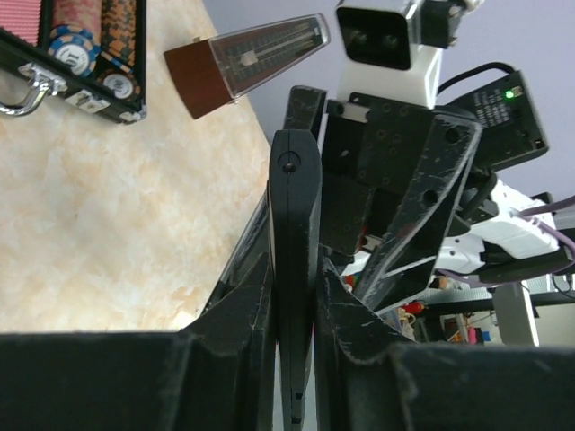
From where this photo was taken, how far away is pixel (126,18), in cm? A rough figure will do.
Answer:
39 cm.
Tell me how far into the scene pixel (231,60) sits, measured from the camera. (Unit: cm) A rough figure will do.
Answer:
49 cm.
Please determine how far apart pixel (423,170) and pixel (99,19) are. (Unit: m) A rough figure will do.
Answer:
0.33 m.
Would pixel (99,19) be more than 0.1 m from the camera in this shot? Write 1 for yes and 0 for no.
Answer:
1
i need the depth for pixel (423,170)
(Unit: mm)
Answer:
195 mm.
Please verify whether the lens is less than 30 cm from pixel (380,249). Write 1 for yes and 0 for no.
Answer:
1
